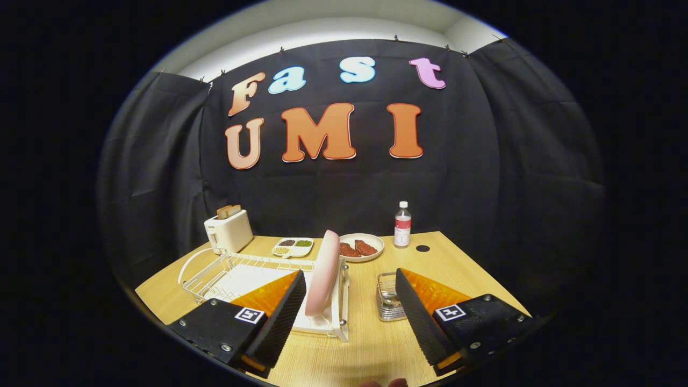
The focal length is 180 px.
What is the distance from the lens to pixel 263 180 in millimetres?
818

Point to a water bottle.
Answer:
[402,224]

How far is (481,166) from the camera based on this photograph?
64.9 centimetres

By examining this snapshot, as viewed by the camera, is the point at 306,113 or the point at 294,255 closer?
the point at 294,255

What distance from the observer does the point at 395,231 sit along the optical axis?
2.015 feet

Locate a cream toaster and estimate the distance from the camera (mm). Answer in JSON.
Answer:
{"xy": [230, 230], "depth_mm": 555}

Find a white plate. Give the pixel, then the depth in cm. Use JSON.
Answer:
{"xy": [365, 237], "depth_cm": 69.9}

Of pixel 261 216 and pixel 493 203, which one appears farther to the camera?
pixel 261 216

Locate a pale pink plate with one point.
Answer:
(324, 273)

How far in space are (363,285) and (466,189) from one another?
67.4cm

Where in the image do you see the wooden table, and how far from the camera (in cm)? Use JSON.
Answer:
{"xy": [457, 269], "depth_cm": 41.1}

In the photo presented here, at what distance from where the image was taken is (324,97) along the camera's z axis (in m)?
0.699

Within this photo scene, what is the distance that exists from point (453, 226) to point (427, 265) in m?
0.405

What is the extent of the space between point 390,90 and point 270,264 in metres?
0.973

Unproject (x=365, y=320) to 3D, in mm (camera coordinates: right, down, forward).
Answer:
(34, 279, 276)

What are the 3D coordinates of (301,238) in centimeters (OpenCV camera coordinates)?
(-20.7, 19.4, 74.1)

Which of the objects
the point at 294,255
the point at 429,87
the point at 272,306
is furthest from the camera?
the point at 429,87

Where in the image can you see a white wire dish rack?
(236, 274)

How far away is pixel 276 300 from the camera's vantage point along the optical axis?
0.087m

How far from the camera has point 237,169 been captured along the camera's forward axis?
82.0cm

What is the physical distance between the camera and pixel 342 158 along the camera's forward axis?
2.482 ft

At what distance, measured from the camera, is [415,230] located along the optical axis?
0.789 m

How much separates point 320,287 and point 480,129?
3.130 feet
